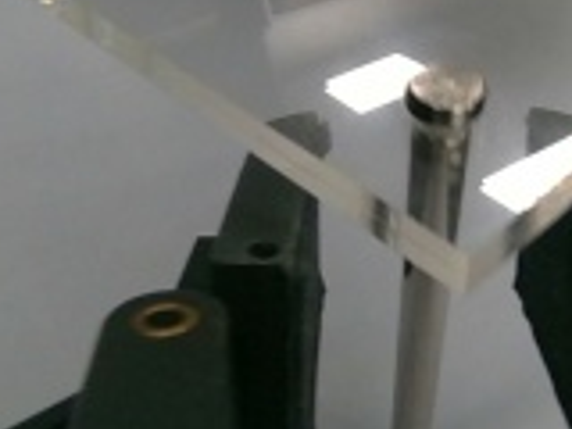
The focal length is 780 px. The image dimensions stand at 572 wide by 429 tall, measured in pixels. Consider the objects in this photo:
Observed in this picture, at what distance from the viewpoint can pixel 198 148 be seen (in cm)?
15.2

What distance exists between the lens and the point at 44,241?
5.40 inches

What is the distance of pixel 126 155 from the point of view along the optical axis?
0.490ft

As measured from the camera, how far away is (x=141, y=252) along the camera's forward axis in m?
0.138

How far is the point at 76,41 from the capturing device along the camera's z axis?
0.539 ft

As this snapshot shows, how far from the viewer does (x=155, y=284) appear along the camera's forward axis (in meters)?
0.135

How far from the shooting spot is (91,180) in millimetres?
145

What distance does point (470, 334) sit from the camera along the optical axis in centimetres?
13.7

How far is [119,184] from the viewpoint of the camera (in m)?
0.145

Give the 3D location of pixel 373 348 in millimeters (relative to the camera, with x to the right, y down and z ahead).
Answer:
(15, 23, 134)
